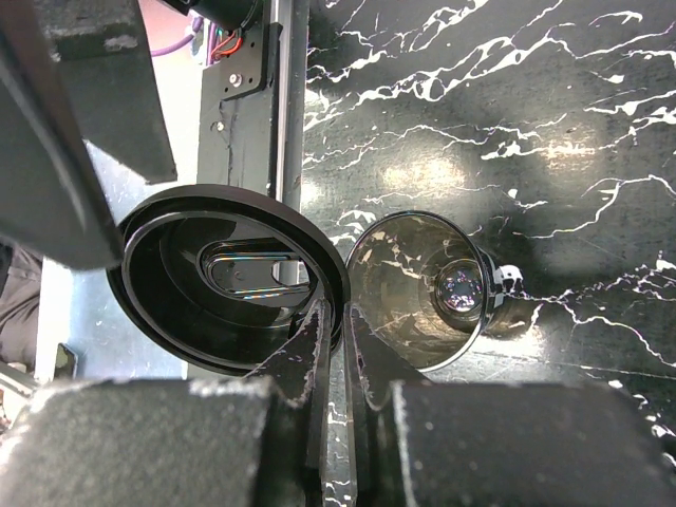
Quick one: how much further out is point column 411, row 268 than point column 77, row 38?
17.1 centimeters
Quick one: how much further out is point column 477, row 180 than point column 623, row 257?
5.5 centimeters
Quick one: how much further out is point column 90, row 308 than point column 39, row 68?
55.2 centimeters
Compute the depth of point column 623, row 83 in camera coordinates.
25.4 centimeters
